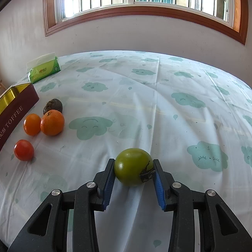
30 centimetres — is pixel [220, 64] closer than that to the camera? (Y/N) N
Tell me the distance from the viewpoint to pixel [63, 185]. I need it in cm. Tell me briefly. Along the camera's viewing axis, pixel [63, 185] is 11.2 centimetres out.
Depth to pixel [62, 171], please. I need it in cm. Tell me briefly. The distance from the camera to pixel [62, 171] is 12.4 centimetres.
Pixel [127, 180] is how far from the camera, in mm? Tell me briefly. Along the camera's viewing axis, pixel [127, 180] is 96 millimetres out.
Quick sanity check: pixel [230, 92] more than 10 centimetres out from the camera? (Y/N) Y
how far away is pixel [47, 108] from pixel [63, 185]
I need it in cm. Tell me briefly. The real-world distance between pixel [63, 185] and pixel [47, 108] is approximately 13.4 centimetres.
